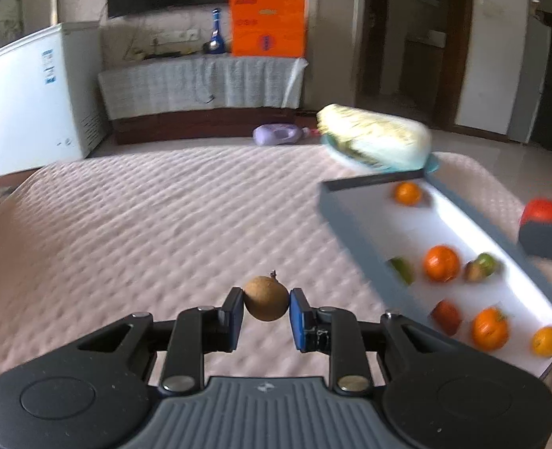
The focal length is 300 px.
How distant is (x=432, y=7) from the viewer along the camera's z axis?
2372 millimetres

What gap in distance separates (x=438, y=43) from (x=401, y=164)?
2.785 m

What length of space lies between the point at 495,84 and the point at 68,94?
329.4 centimetres

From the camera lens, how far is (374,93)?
300.4 centimetres

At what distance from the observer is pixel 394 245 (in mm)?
312

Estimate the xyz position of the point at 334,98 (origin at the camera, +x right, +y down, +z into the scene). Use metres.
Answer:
(0.436, -0.927, 2.024)

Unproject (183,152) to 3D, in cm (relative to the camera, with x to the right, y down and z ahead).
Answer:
(-16.0, -12.6, 49.0)

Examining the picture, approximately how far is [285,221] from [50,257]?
287mm

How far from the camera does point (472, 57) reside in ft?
5.873

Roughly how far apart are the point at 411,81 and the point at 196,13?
7.914ft

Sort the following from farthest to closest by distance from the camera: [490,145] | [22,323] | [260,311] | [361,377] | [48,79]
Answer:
[490,145]
[48,79]
[22,323]
[260,311]
[361,377]

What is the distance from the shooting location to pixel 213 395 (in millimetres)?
53

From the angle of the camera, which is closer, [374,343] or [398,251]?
[374,343]

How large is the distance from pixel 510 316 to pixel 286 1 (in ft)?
5.358

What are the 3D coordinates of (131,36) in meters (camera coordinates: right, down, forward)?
(-0.996, -1.312, 1.574)

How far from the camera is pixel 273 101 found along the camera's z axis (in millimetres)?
1629

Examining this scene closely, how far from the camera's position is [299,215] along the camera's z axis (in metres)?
0.356

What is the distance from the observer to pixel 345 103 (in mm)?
2054

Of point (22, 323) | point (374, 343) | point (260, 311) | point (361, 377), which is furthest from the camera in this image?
point (22, 323)

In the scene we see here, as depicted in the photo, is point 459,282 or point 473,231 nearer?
point 459,282

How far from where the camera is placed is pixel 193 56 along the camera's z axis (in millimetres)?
1522

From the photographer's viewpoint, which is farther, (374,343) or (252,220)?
(252,220)

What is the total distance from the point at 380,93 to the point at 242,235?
11.141 feet
